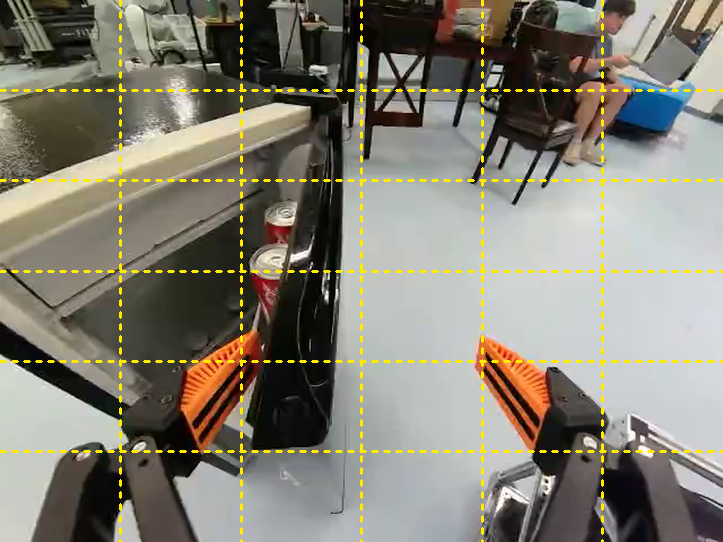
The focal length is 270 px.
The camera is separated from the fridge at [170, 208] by 37 centimetres.
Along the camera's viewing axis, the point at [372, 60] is 167 centimetres out.
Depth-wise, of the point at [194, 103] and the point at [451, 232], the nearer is the point at [194, 103].
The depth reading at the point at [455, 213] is 168 centimetres.
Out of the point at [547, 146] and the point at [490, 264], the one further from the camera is the point at [547, 146].
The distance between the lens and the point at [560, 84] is 153 centimetres.
